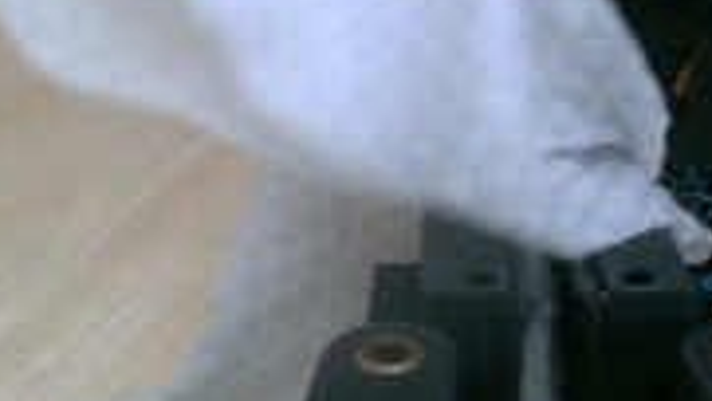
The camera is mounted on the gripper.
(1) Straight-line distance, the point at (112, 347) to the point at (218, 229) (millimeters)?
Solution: 41
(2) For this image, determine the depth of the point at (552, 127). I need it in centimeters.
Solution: 8.8
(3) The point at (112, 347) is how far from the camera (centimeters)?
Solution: 19.5
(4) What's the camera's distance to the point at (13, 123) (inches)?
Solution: 8.6
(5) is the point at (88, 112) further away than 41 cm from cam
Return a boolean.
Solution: False
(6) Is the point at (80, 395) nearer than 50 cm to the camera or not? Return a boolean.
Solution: True
